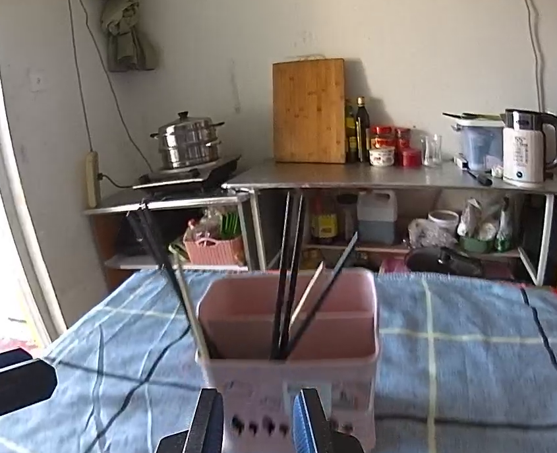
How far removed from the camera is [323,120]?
1616mm

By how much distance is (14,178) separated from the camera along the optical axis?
1.284 metres

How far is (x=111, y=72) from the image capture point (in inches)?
66.91

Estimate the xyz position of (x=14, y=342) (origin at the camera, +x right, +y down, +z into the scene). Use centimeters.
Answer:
(-147.5, 59.1, 185.3)

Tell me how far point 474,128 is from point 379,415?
124.2 centimetres

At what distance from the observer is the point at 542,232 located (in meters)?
1.243

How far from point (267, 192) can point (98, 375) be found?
44.39 inches

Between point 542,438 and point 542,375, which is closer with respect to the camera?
point 542,438

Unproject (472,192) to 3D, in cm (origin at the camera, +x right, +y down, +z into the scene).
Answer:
(78.0, -16.1, 150.6)

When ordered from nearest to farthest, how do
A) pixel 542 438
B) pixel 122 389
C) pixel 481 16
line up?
pixel 542 438, pixel 122 389, pixel 481 16

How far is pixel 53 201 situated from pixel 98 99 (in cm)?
50.5

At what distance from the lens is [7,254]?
1.366m

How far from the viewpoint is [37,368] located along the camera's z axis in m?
0.143

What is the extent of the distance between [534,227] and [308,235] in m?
0.940

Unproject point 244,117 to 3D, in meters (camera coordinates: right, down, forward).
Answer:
(-0.148, -0.497, 1.784)

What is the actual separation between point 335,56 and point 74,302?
149.4 cm

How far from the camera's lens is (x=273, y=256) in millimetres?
1572

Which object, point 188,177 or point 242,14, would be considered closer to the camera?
point 188,177

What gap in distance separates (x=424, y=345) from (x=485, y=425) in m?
0.149

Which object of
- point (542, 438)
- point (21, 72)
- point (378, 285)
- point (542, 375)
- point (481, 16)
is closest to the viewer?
point (542, 438)

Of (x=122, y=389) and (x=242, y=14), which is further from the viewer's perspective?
(x=242, y=14)

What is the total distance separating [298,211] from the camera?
25.0 cm

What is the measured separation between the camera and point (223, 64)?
173.2 centimetres
